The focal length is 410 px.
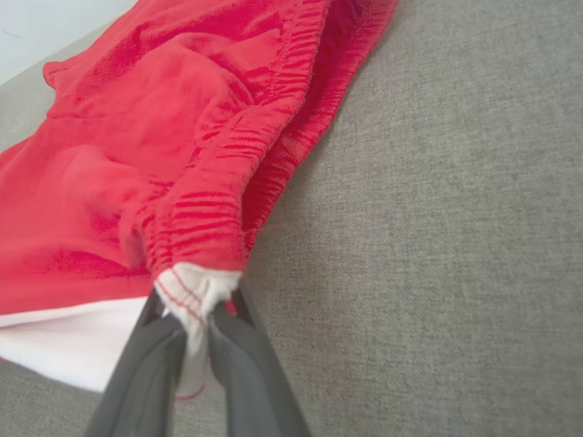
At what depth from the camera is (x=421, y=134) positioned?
15.3 cm

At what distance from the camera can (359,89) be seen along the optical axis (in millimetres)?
177

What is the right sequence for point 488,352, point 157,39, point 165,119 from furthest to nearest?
1. point 157,39
2. point 165,119
3. point 488,352

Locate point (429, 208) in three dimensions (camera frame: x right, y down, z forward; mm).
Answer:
(43, -3, 139)

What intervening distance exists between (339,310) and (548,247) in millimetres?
58

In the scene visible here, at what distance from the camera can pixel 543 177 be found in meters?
0.13

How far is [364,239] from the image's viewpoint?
142 mm

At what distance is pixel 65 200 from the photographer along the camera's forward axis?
0.627 feet

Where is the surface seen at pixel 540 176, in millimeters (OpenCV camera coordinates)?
(70, -12, 130)

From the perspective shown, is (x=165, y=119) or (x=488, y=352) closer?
(x=488, y=352)

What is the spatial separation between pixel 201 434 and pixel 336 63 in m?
0.16

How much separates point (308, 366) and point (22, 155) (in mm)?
239

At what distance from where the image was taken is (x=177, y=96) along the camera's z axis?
196 mm

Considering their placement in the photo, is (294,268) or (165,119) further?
(165,119)

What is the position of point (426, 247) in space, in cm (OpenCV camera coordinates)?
(4.1, 0.9, 13.3)

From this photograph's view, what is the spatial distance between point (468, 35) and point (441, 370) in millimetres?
121

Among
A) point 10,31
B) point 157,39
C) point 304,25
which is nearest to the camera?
point 304,25

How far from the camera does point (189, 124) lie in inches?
7.36

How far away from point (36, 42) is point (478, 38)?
74.0cm

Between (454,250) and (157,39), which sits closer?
(454,250)

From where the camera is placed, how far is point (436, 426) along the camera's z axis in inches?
4.35

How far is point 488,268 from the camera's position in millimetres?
124

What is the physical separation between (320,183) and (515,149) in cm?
6.1
